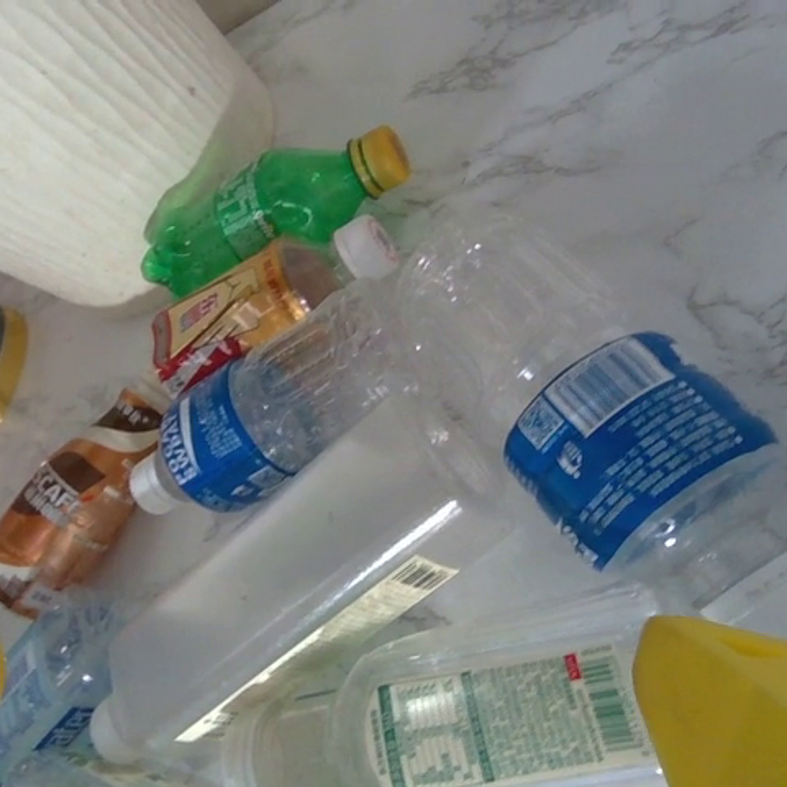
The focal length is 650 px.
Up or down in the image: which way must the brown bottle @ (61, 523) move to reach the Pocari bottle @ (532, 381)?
Up.
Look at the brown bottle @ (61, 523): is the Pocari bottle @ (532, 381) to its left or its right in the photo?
Right.
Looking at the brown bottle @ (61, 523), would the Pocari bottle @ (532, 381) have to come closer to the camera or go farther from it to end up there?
Farther.
